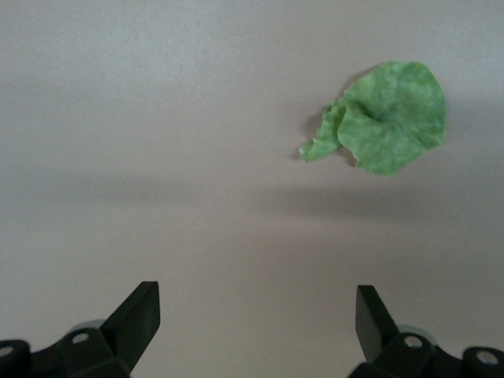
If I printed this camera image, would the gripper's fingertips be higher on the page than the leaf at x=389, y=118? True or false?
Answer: False.
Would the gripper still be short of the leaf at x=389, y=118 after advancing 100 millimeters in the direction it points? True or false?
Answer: true
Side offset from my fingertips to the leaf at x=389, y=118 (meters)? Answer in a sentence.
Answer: The side-to-side move that centers the gripper on the leaf at x=389, y=118 is 0.120 meters to the right.
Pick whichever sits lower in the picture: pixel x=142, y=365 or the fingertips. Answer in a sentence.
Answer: In the picture, pixel x=142, y=365 appears lower than the fingertips.
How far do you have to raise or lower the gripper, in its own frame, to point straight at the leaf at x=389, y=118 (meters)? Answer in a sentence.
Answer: The gripper's vertical error to the leaf at x=389, y=118, expressed in its own frame, is 0.103 meters up.
